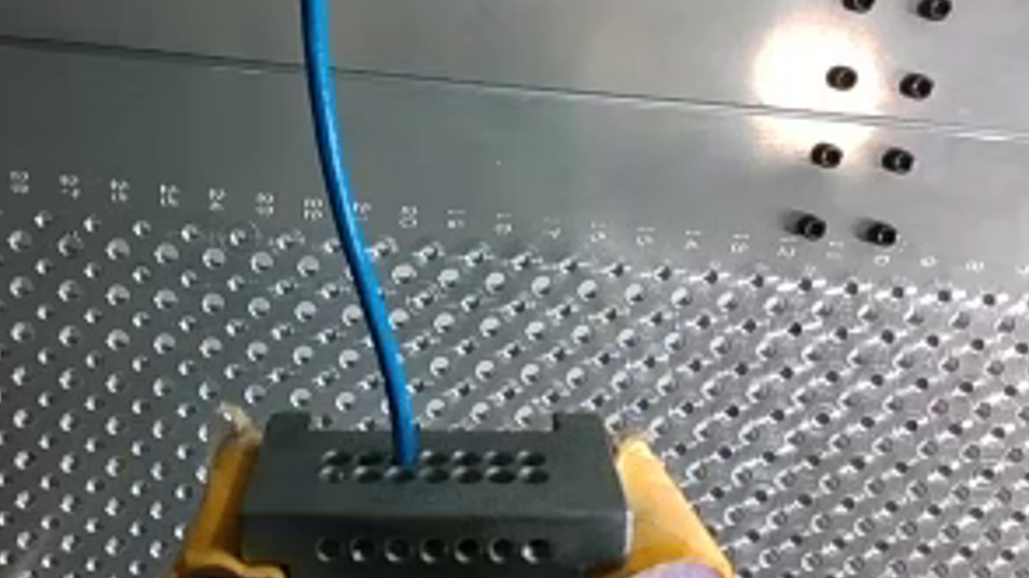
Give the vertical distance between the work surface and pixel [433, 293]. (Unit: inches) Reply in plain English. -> Its height is 0.0 inches.
